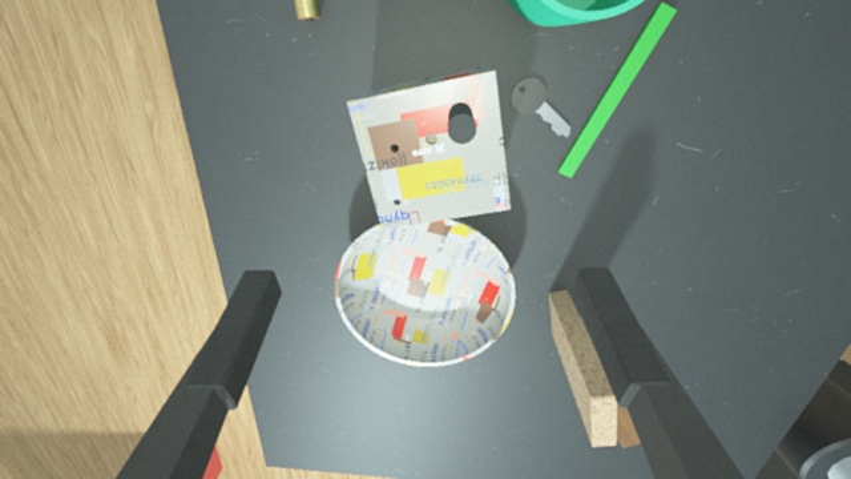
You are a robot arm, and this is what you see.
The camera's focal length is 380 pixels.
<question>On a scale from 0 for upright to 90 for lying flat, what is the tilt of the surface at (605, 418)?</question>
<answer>About 90°.</answer>
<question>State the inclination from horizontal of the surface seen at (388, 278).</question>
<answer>About 0°.</answer>
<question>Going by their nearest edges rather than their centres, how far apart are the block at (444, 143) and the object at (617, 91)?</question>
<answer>About 41 mm.</answer>
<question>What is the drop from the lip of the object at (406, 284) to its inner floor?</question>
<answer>About 29 mm.</answer>
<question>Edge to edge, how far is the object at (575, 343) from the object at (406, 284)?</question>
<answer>About 35 mm.</answer>
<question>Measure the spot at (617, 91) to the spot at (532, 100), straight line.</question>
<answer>About 53 mm.</answer>
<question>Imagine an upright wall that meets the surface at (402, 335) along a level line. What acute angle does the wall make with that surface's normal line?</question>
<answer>About 45°.</answer>
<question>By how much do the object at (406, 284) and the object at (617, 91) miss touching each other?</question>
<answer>About 67 mm.</answer>
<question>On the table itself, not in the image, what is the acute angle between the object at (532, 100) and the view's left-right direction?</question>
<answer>About 31°.</answer>
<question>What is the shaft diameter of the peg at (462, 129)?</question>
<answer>About 12 mm.</answer>
